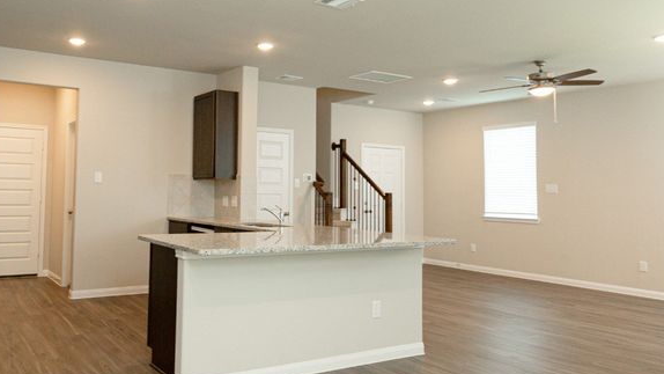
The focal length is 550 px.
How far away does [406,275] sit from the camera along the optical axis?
13.6 ft

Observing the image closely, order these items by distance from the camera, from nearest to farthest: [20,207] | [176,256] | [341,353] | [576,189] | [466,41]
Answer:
[176,256] → [341,353] → [466,41] → [20,207] → [576,189]

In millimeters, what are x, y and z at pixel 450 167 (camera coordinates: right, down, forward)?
(1944, -307, 9986)

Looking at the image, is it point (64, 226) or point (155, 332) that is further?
point (64, 226)

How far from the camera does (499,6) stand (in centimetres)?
468

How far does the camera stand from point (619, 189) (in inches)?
311

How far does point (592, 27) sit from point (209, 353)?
4.37 metres

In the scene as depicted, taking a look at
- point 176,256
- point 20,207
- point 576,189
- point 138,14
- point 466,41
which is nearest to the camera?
point 176,256

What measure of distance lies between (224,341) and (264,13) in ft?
8.96

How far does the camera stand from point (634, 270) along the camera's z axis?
7669 millimetres

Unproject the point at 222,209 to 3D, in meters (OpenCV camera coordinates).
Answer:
(-1.35, 0.27, 6.54)

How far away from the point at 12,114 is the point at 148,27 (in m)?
3.56

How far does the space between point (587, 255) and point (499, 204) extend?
1557 millimetres

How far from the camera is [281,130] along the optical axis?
7374 millimetres

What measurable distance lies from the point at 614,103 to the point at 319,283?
19.5ft

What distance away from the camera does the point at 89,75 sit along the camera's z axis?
5772 millimetres

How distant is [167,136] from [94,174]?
39.3 inches

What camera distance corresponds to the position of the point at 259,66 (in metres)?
6.37

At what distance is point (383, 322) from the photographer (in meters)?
3.99

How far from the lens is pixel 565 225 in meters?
8.36

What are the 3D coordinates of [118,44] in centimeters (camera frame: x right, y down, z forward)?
(-213, -141, 525)

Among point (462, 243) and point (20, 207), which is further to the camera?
point (462, 243)

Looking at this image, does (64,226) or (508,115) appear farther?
(508,115)
